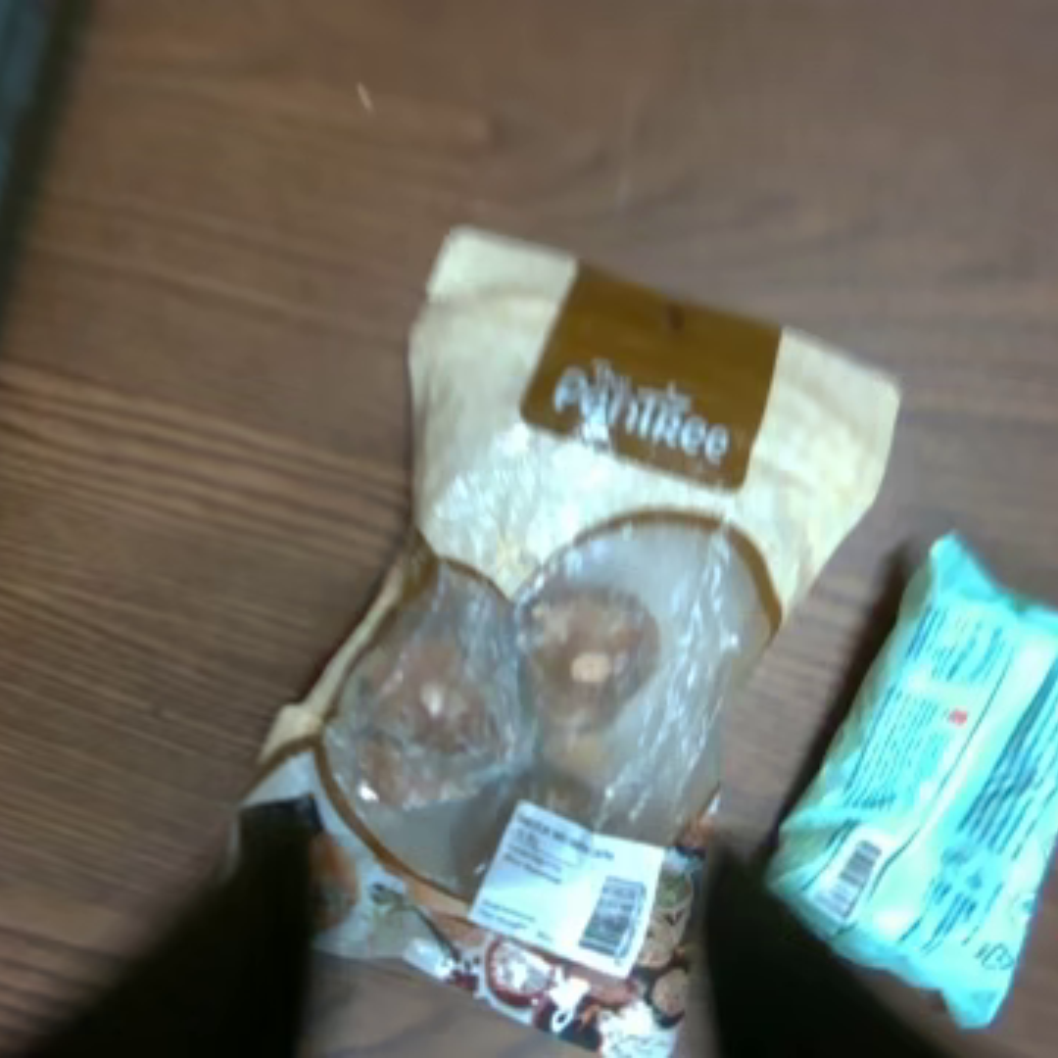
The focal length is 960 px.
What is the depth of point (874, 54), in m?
0.32
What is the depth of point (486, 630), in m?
0.28
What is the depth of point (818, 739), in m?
0.30
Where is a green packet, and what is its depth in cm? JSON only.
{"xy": [1009, 689], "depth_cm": 27.7}
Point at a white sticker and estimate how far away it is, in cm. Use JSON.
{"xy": [565, 897], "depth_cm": 26.8}
